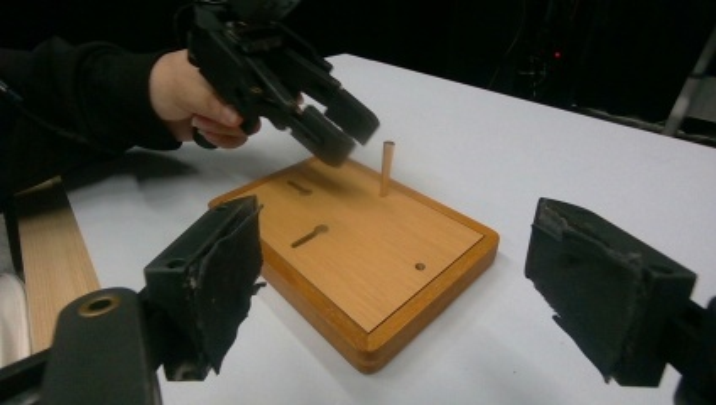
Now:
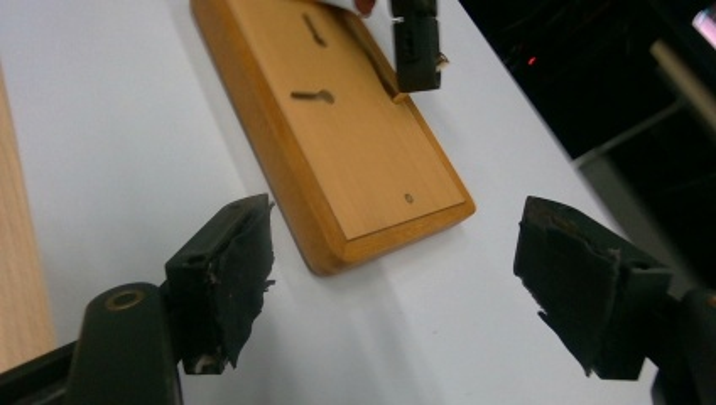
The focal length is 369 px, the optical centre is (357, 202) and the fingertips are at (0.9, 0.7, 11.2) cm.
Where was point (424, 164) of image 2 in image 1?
[428, 228]
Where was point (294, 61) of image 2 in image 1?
[288, 220]
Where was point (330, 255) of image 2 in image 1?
[359, 353]
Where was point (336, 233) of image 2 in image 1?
[356, 332]
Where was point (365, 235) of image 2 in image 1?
[384, 320]
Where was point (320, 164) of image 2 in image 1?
[328, 284]
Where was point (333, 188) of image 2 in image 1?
[344, 296]
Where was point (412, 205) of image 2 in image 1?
[425, 270]
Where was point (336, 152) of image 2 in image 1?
[340, 266]
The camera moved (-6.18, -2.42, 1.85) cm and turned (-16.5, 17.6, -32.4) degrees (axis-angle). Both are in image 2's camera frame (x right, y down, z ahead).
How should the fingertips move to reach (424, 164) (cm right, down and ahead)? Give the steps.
Same point in image 1: (428, 228)
Lens distortion: small
Without the rotation = (428, 228) rotated by (16.5, -17.6, 32.4) degrees = (324, 128)
Disparity in x = 324 - 424 = -100 px
Pixels from centre = 324 - 357 = -33 px
Depth = (focal length · move right - pixels from centre · move ahead) / disparity = (369 · (-6.18) - (-33) · 1.85) / (-100) = (-2280.42 - (-61.05)) / (-100) = -2219.37 / (-100) = 22.2 cm
Right of the camera = (x - centre x) · depth / focal length = (424 - 357) · 22.2 / 369 = 4.0 cm
Down from the camera = (y - centre y) · depth / focal length = (164 - 202) · 22.2 / 369 = -2.3 cm
From the fingertips = (right, down, depth) - fingertips = (4.0, -2.3, 22.2) - (0.9, 0.7, 11.2) = (3.1, -3.0, 11.0) cm
Would closing now pinch that exact spot? no
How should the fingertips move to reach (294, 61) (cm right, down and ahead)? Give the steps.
Same point in image 1: (288, 220)
Lens distortion: small
Without the rotation = (288, 220) rotated by (16.5, -17.6, 32.4) degrees = (193, 31)
Disparity in x = 193 - 294 = -101 px
Pixels from centre = 193 - 357 = -164 px
Depth = (focal length · move right - pixels from centre · move ahead) / disparity = (369 · (-6.18) - (-164) · 1.85) / (-101) = (-2280.42 - (-303.4)) / (-101) = -1977.02 / (-101) = 19.6 cm
Right of the camera = (x - centre x) · depth / focal length = (294 - 357) · 19.6 / 369 = -3.3 cm
Down from the camera = (y - centre y) · depth / focal length = (61 - 202) · 19.6 / 369 = -7.5 cm
From the fingertips = (right, down, depth) - fingertips = (-3.3, -7.5, 19.6) - (0.9, 0.7, 11.2) = (-4.2, -8.2, 8.4) cm
Would closing now pinch that exact spot? no
